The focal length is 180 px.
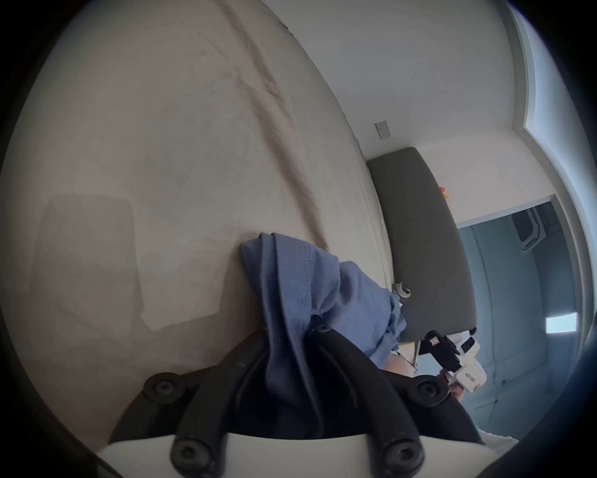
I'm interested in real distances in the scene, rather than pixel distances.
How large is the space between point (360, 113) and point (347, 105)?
0.122 metres

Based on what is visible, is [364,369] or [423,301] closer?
[364,369]

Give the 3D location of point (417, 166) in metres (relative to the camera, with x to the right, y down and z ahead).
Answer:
(0.954, -0.592, 1.134)

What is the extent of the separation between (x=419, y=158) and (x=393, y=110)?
448 mm

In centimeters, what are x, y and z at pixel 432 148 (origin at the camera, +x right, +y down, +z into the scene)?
(120.5, -81.9, 115.6)

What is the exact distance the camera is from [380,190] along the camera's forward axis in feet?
4.114

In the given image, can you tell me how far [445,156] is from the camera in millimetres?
1064

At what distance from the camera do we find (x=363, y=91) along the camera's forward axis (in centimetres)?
91.1

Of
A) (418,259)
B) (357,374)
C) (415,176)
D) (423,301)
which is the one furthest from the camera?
(415,176)

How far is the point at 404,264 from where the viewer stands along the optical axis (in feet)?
3.121

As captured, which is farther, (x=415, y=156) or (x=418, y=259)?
(x=415, y=156)

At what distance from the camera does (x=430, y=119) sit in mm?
967

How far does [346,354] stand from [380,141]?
1651 millimetres

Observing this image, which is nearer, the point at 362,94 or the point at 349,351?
the point at 349,351

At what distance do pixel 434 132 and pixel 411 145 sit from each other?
0.261 m

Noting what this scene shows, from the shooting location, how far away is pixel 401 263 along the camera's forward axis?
96.7 centimetres

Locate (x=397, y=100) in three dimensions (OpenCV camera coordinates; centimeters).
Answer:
(73.3, -103.7, 91.3)

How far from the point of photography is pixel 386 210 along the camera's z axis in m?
1.161

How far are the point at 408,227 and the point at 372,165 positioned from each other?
68.6cm

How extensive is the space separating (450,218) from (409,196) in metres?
0.342

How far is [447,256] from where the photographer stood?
2.634 feet

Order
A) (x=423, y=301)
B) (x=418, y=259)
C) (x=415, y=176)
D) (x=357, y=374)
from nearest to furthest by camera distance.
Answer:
(x=357, y=374)
(x=423, y=301)
(x=418, y=259)
(x=415, y=176)

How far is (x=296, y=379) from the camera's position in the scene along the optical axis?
2.93 inches
